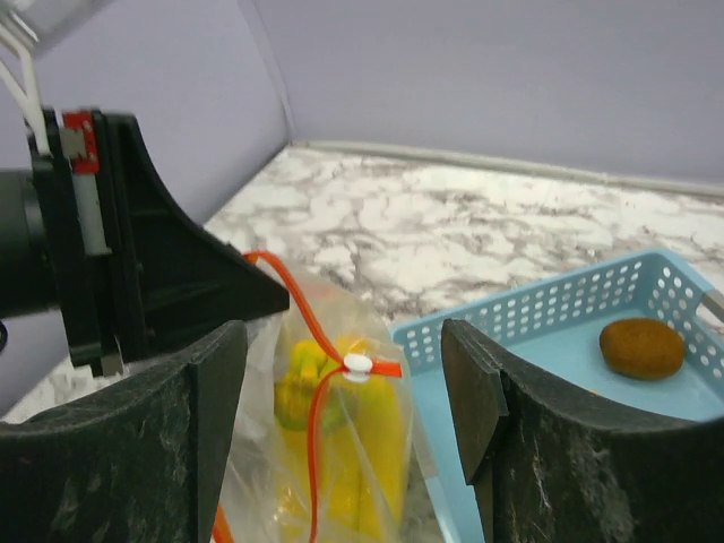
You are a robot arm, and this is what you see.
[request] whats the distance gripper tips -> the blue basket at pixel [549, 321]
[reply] 0.376 meters
